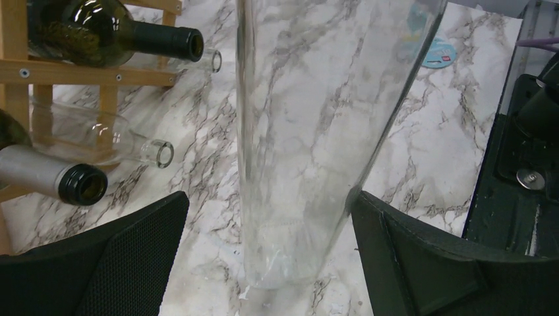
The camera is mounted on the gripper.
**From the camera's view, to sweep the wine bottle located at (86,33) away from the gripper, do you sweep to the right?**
No.

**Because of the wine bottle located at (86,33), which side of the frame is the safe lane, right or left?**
Right.

